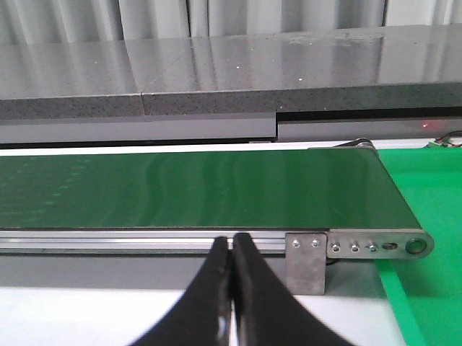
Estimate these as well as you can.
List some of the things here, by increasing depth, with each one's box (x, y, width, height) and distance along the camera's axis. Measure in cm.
1. metal rail: [0, 228, 434, 32]; 29.0 cm
2. metal bracket: [285, 232, 42, 63]; 30.7 cm
3. bright green mat: [378, 148, 84, 198]; 30.9 cm
4. dark green board: [0, 148, 419, 81]; 34.7 cm
5. gray stone slab: [0, 94, 144, 31]; 59.9 cm

